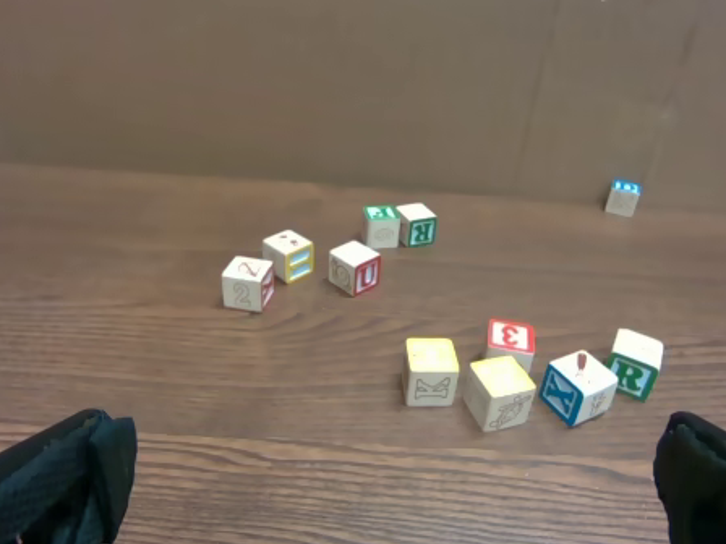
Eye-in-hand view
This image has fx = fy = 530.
(1) More than 6 centimetres wide: is that true of the plain wooden cube at column 498, row 394? True or false?
Solution: false
(2) Looking at the picture, what's the actual width of the number block at column 577, row 391?
Solution: approximately 4.5 centimetres
(3) Depth of the number block at column 577, row 391 from the viewer?
Solution: approximately 31.1 centimetres
(4) Estimate depth: the plain wooden cube at column 498, row 394.
Solution: approximately 30.1 centimetres
